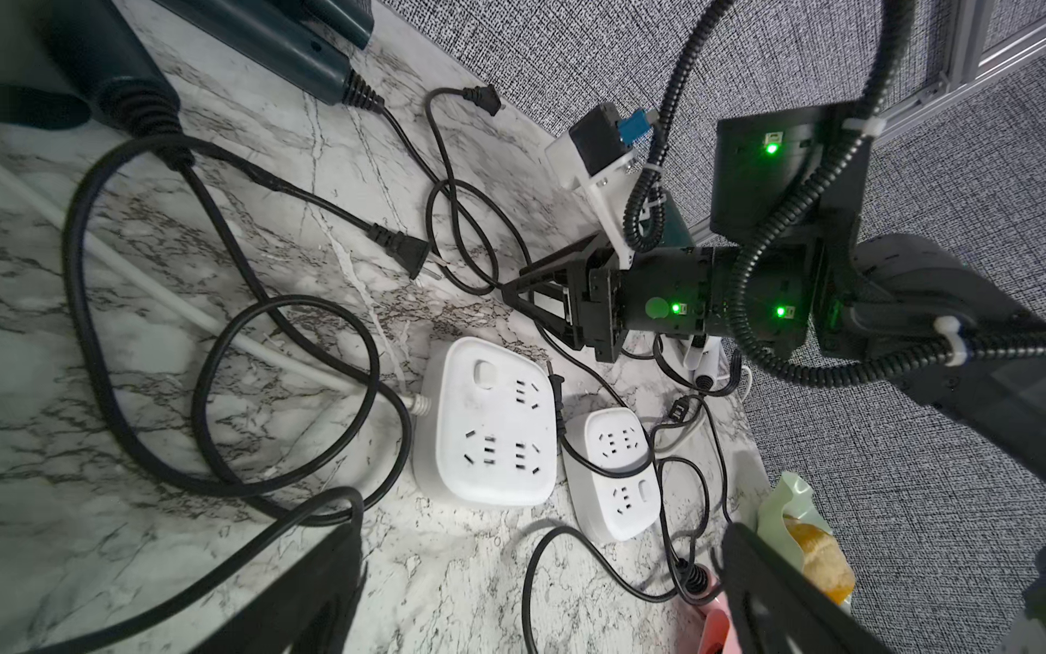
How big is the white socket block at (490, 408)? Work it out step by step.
Actual span: about 9.5 cm
Edge pixels: (479, 507), (498, 346)
Span in pixels = sqrt((498 - 479)^2 + (507 - 346)^2) = 162 px
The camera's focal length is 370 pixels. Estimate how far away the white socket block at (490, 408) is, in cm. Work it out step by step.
Distance = focal length * actual span / span in pixels = 370 * 9.5 / 162 = 21.7 cm
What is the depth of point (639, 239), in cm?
20.8
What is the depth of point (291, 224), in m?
0.21
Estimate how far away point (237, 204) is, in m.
0.19
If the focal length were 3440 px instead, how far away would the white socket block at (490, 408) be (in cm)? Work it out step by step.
Distance = focal length * actual span / span in pixels = 3440 * 9.5 / 162 = 201.7 cm
